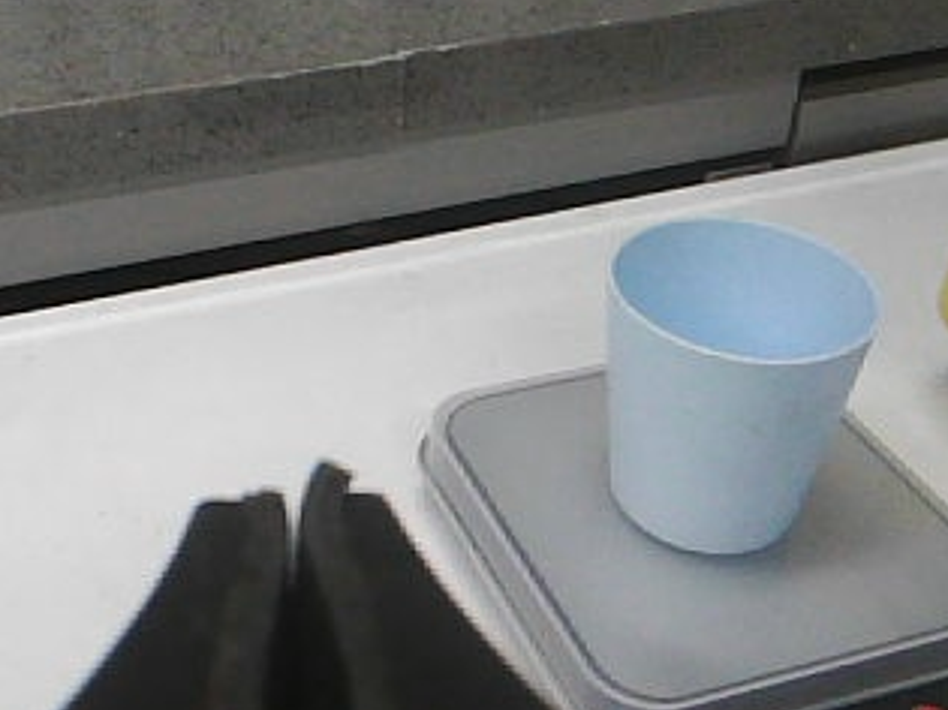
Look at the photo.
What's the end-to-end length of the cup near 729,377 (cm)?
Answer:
That's around 10cm.
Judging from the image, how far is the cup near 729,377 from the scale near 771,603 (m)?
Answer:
Approximately 0.08m.
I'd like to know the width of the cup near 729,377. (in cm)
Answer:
Approximately 7cm.
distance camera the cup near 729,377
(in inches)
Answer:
16in.
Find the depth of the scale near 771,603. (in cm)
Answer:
The scale near 771,603 sits about 44cm away.
